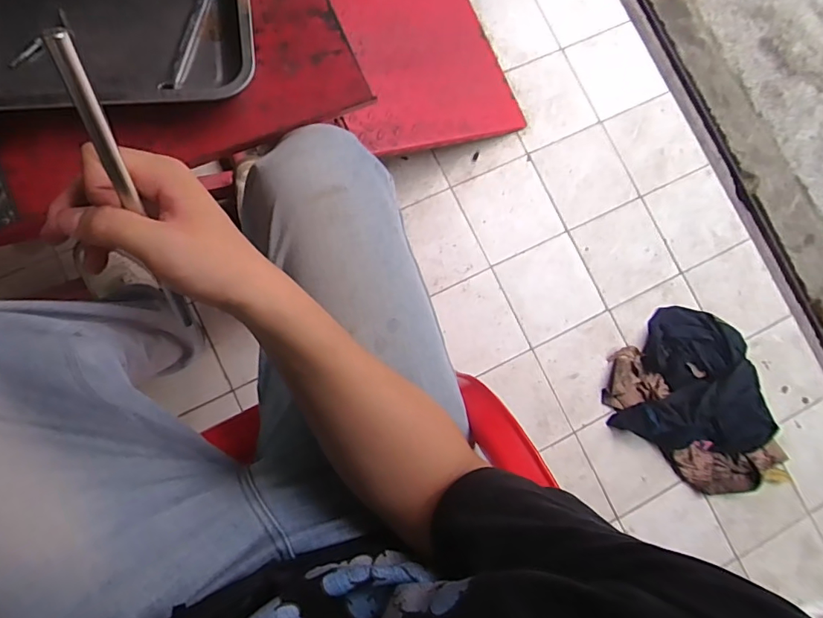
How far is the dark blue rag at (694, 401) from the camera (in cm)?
103.1
